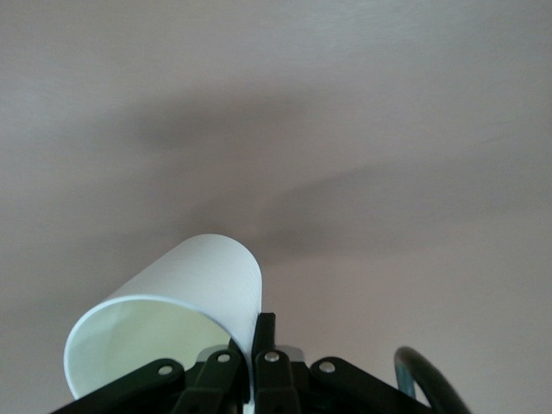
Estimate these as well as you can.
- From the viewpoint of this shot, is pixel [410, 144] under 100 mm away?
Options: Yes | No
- No
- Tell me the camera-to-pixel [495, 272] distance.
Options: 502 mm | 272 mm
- 272 mm
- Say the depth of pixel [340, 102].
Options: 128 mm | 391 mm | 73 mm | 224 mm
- 224 mm
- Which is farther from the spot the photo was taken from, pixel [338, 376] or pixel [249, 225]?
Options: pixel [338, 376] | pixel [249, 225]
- pixel [249, 225]
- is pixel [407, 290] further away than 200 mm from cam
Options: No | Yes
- Yes
